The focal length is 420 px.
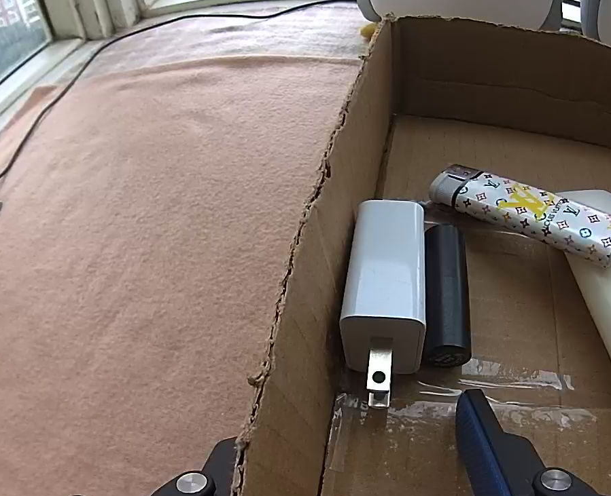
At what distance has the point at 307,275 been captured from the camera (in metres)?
0.10

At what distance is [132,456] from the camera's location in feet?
0.42

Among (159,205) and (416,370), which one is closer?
(416,370)

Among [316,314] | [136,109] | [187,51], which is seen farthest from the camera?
[187,51]

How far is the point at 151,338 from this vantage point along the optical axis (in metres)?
0.16

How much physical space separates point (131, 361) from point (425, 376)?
11.2 centimetres

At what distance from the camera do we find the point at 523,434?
4.32 inches

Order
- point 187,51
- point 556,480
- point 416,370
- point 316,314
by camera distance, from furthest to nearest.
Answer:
point 187,51 → point 416,370 → point 316,314 → point 556,480

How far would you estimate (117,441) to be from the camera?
13.2 cm

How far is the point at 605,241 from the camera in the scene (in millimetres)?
116

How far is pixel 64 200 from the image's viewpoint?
0.753 ft

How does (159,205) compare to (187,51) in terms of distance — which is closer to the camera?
(159,205)

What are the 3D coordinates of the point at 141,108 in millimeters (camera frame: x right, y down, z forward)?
(-125, -106, 287)

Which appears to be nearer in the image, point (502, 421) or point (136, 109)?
point (502, 421)

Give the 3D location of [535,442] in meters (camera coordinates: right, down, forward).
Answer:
(0.072, 0.061, 0.107)

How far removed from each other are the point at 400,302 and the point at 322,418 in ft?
0.13

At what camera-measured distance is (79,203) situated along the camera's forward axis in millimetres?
224

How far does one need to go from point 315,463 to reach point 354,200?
8.6 centimetres

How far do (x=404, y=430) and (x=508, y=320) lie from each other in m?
0.06

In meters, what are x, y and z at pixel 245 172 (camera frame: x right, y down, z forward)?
(-0.032, -0.039, 0.216)

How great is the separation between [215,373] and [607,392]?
0.14 metres

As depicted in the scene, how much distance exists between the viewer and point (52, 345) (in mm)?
163

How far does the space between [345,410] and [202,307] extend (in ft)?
0.24
